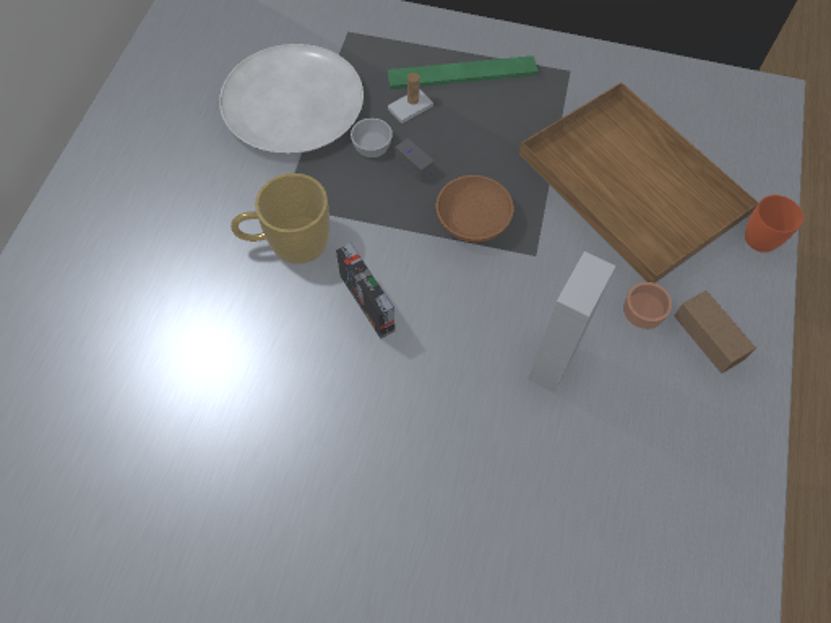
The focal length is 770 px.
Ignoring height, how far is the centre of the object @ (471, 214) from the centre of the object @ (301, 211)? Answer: Around 24.7 cm
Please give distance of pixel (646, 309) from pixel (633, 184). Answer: Around 20.7 cm
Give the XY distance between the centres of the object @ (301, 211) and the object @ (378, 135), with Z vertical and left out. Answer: Around 19.4 cm
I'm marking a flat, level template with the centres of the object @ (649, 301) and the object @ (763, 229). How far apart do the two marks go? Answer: Around 21.4 cm
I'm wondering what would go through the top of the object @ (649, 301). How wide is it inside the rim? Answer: Around 5.1 cm
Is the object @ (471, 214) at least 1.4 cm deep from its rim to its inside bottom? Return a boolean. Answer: True
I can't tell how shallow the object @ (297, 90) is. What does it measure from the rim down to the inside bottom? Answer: Around 1.6 cm
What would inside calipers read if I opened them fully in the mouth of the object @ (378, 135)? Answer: Around 5.6 cm
